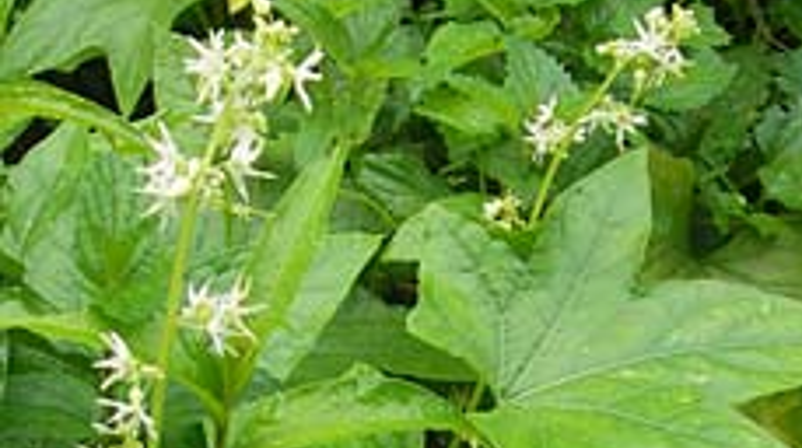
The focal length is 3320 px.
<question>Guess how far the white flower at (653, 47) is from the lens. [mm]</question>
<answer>About 662 mm.</answer>
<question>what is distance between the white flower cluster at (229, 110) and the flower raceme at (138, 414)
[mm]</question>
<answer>About 53 mm.</answer>
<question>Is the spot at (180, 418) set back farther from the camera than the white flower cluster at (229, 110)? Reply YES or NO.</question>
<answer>YES.</answer>
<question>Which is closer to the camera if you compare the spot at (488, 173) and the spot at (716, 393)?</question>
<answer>The spot at (716, 393).</answer>
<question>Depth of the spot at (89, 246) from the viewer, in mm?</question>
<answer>About 636 mm.</answer>
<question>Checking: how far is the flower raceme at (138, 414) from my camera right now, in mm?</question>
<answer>About 562 mm.</answer>
